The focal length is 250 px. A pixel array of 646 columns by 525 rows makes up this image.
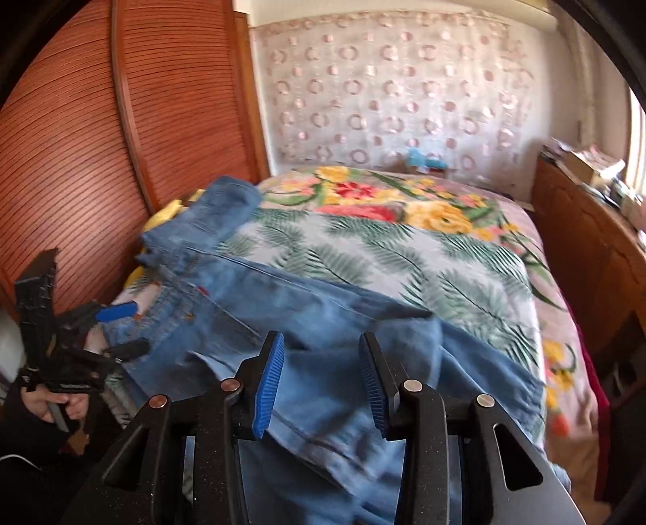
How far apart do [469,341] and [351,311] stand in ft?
0.45

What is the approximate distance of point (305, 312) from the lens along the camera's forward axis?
28.6 centimetres

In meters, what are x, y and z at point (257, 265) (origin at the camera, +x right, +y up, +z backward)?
(-0.087, 0.019, -0.352)

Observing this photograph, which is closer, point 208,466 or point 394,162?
point 208,466

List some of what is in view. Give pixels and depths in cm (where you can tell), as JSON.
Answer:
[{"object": "pants", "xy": [323, 323], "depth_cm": 27.7}, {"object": "wooden slatted wall", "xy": [81, 162]}]

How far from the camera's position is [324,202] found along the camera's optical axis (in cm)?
112.4

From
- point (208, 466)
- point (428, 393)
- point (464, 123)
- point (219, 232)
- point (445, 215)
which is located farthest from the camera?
point (464, 123)

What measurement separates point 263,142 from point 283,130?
0.24 m

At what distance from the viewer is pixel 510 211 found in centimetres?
101.4

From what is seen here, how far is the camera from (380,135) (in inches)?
71.77

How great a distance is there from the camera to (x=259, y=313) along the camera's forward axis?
0.29 meters

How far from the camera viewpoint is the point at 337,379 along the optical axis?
22.0 centimetres

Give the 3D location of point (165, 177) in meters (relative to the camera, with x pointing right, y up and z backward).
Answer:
(-0.633, 0.417, -0.852)

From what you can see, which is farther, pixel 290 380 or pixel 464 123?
pixel 464 123

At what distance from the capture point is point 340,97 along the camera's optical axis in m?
1.72

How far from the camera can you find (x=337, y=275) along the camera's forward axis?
14.01 inches

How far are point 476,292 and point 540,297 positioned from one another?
557 mm

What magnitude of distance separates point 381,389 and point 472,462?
0.130 feet
